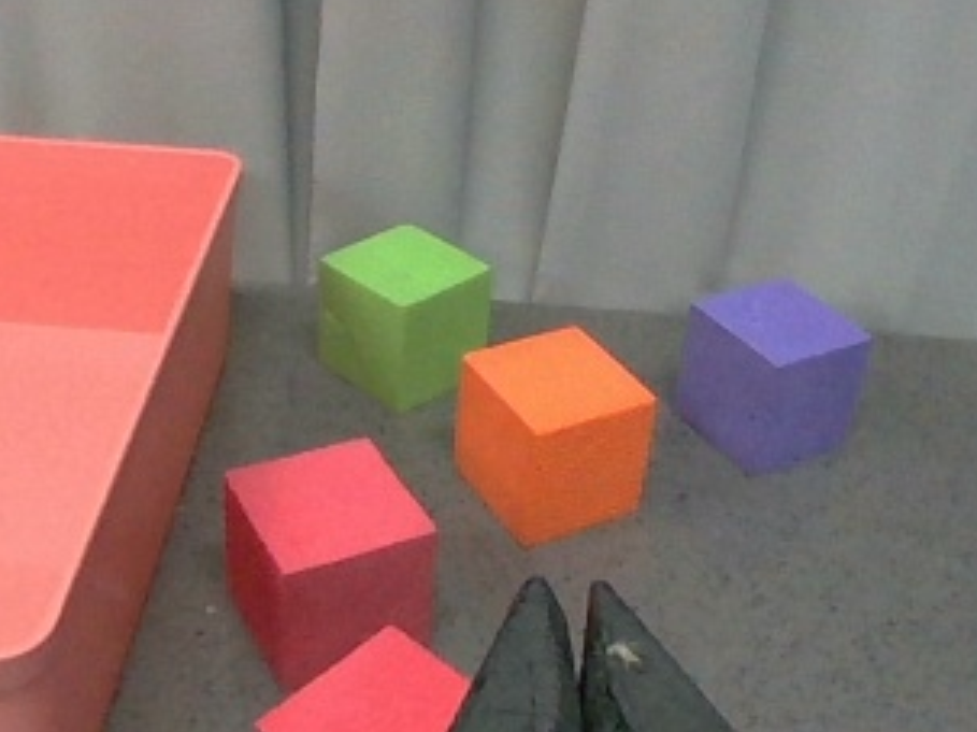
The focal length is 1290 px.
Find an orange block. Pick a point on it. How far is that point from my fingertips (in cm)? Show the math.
Where the fingertips would meet: at (560, 627), depth ≈ 10.2 cm
Orange block: at (556, 420), depth ≈ 51.5 cm
Forward = object depth − fingertip depth = 51.5 − 10.2 = 41.3 cm
Right of the fingertips ≈ 4.0 cm
Down from the fingertips ≈ -0.8 cm
Distance = √(forward² + right² + down²) = √(41.3² + 4.0² + (-0.8)²) = 41.5 cm
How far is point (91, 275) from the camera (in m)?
0.64
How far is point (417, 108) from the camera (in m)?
0.65
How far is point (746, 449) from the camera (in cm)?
59.0
